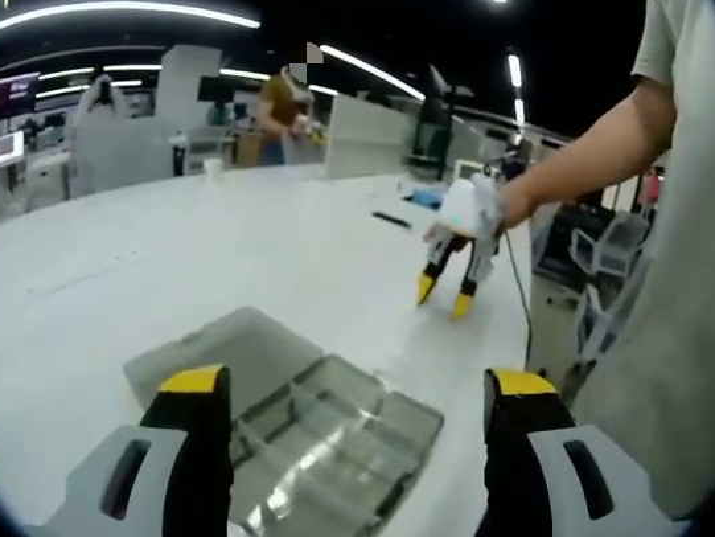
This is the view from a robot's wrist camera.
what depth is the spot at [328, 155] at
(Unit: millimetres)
1087

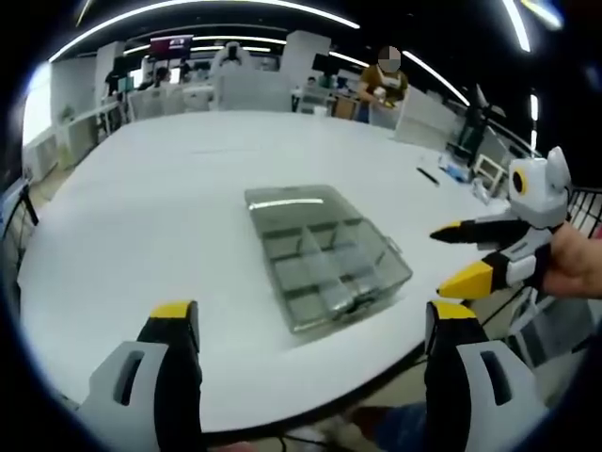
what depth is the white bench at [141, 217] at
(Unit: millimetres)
257

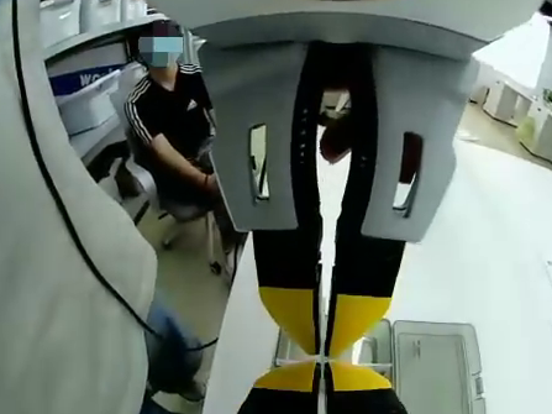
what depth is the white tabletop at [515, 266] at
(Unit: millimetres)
307

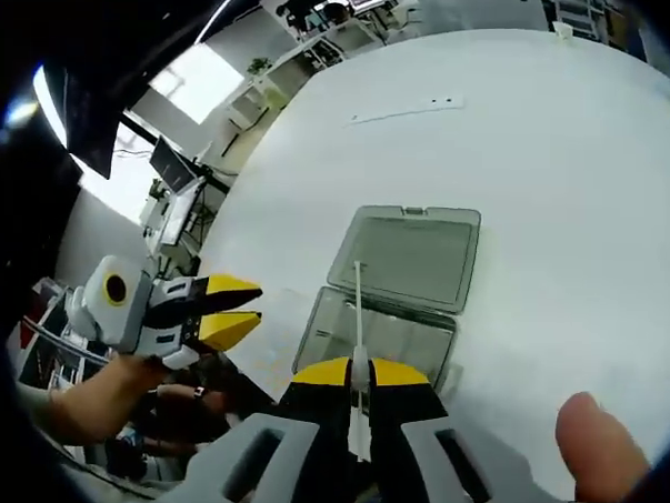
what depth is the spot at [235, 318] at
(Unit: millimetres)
154

